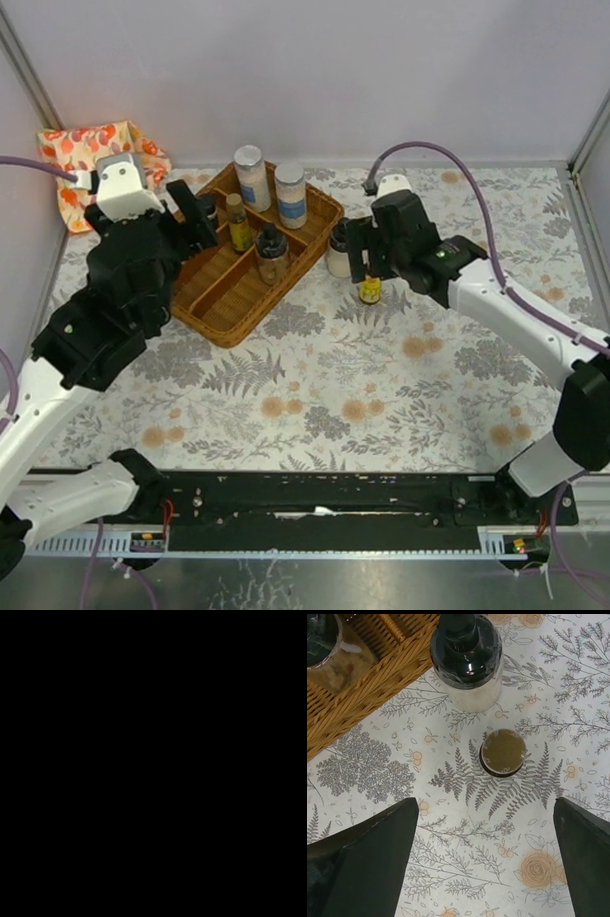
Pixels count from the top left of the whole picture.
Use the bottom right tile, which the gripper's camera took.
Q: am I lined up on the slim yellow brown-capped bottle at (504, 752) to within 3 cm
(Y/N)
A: Y
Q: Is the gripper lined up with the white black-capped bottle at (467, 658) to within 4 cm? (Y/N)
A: Y
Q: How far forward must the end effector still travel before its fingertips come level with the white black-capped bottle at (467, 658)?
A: 11.4 cm
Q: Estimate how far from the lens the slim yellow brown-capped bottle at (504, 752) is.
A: 16.9 cm
